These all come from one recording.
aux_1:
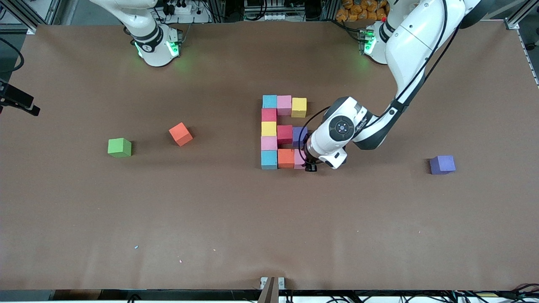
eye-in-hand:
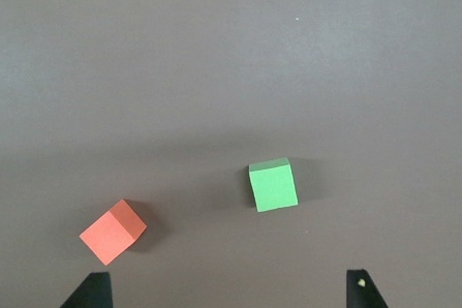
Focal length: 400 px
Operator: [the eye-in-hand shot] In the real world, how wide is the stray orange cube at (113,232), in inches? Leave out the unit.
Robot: 2.3
